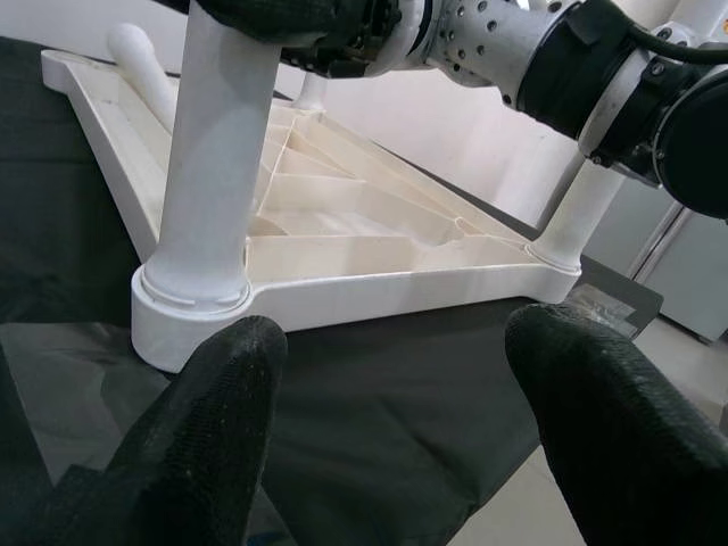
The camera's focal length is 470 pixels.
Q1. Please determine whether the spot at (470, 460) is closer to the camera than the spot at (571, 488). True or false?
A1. False.

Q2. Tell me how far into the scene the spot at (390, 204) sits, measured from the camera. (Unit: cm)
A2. 45.7

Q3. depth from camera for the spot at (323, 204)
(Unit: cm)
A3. 44.2

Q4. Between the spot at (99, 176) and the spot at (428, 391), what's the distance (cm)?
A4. 30.5

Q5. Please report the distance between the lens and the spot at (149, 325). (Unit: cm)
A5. 21.1

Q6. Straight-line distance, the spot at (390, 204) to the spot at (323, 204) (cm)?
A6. 6.6

